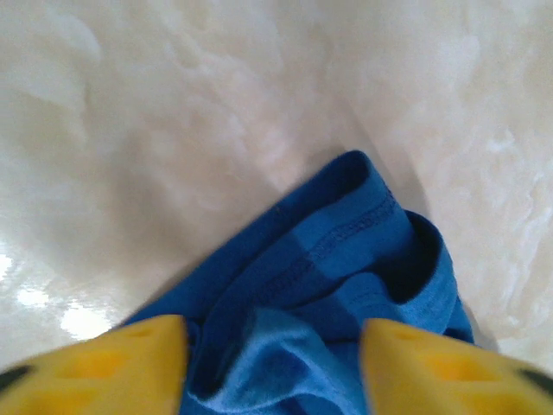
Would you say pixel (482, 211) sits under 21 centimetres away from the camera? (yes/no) yes
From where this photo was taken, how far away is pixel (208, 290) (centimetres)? ~11.2 centimetres
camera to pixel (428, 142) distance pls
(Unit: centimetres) ~13.8 centimetres
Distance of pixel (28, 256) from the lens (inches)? ~3.8 inches
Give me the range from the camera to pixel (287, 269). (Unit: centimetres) ~10.9 centimetres
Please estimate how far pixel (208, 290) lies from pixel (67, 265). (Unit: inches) ~1.7 inches
